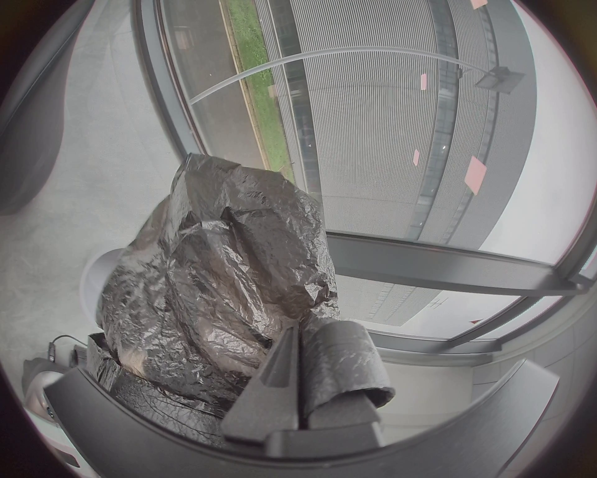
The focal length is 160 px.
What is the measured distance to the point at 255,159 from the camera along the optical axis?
0.584 metres

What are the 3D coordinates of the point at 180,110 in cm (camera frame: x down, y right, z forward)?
(-48.7, -44.6, 41.1)

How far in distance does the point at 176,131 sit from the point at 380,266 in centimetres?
90.6

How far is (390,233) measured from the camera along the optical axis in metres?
0.595

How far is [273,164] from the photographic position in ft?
1.896

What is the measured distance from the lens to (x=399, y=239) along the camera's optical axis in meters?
0.580

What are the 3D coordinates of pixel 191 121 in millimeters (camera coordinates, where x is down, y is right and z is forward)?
(-462, -419, 465)

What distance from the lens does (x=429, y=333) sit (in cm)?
111.2

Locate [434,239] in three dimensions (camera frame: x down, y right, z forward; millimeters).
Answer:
(-1, 544, 523)

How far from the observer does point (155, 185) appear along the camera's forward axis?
1.453 ft

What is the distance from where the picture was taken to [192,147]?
51.6 cm

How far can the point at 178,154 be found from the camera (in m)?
0.500

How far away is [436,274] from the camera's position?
1.510ft
